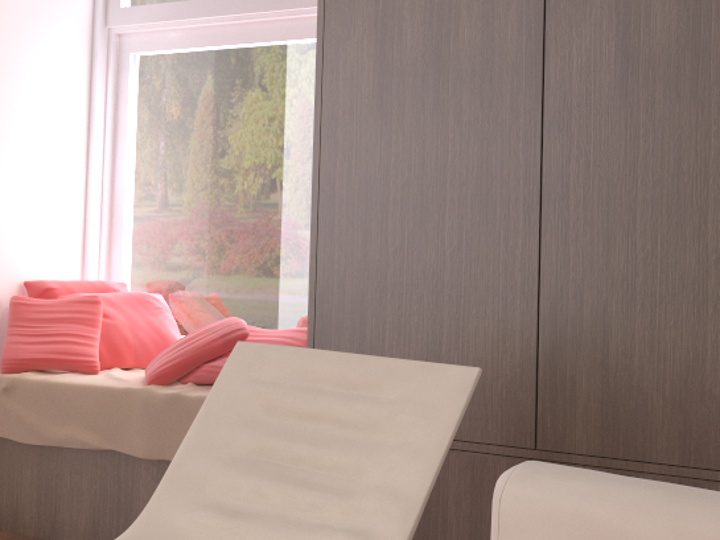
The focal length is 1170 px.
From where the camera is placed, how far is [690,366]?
2921 millimetres

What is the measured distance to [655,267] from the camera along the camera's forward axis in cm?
296

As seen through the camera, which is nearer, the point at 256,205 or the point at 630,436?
the point at 630,436

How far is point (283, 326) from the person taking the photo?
4.33 m

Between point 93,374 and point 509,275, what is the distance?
164cm

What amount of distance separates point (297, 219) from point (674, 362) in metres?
1.74

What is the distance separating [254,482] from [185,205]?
223 cm

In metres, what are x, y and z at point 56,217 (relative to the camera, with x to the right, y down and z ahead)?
(-1.18, -0.20, 4.49)

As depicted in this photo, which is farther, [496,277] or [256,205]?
[256,205]

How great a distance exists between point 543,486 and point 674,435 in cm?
184

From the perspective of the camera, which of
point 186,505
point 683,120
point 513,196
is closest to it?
point 186,505

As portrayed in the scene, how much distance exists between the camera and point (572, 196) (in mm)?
3060

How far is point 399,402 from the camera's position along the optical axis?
7.80 ft

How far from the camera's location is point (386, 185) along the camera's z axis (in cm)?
332

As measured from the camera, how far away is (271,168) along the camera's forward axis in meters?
4.36

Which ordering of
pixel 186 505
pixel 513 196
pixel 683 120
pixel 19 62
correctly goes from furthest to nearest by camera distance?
pixel 19 62 → pixel 513 196 → pixel 683 120 → pixel 186 505

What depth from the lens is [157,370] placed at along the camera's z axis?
3.77 metres

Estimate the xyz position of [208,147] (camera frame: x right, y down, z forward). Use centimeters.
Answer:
(-59, -48, 450)

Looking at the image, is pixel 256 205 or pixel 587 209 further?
pixel 256 205

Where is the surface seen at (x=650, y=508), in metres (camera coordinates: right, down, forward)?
(0.27, 0.22, 1.12)

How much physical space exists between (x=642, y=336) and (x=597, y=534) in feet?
6.22

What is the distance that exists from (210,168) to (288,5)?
0.70 metres

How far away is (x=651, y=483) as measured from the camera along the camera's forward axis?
3.78 ft
